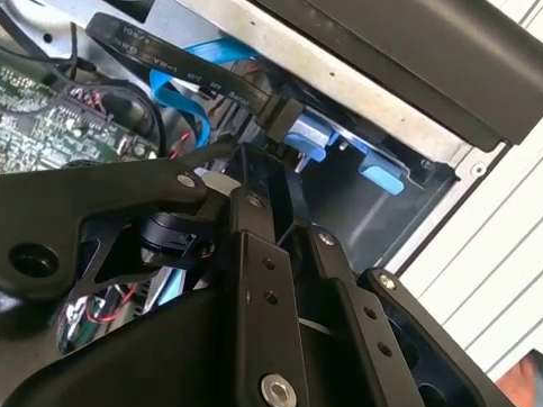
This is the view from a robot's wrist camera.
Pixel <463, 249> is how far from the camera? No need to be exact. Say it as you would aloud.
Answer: thirty-seven centimetres
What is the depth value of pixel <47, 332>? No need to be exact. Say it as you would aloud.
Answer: seven centimetres
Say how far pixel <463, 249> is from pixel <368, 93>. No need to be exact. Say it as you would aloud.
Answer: twenty-seven centimetres
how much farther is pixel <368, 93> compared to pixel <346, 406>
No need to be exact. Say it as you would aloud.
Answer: six centimetres
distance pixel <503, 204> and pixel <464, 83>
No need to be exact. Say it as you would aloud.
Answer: twenty-five centimetres
